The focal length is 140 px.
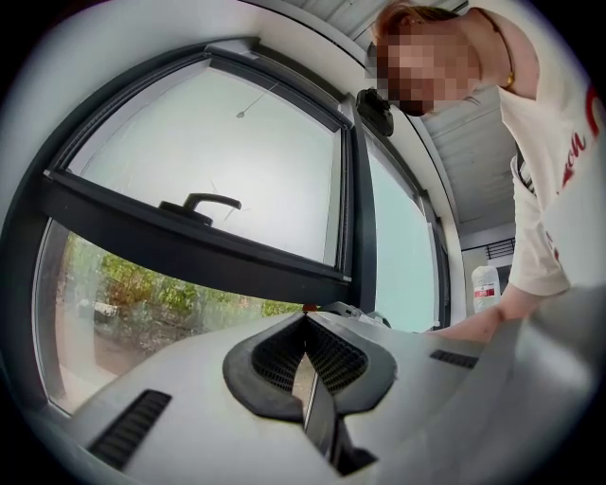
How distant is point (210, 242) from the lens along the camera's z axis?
22.5cm

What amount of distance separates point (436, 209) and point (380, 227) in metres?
2.560

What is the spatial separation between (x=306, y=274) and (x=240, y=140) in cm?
43.3

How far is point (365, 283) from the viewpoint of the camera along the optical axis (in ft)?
1.169

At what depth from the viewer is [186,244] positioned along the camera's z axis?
20.6 cm

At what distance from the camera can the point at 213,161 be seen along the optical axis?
309mm

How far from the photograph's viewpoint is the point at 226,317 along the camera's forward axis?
0.282m

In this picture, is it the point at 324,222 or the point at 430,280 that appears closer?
the point at 324,222

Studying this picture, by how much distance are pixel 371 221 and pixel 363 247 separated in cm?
11.6

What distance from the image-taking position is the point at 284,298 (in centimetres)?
28.7

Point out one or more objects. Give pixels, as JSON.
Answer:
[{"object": "glass", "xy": [227, 160]}, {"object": "white bottle", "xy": [486, 287]}]

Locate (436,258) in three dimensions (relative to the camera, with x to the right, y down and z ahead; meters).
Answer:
(1.669, 0.225, 1.409)

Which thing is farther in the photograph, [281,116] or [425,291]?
[425,291]

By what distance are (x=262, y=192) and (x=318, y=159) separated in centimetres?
31.8

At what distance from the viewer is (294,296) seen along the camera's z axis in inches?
11.82

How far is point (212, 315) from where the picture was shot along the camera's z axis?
0.874 feet

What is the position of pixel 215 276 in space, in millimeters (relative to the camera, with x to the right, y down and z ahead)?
(-156, 64, 226)

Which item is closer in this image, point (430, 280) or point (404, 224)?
point (404, 224)
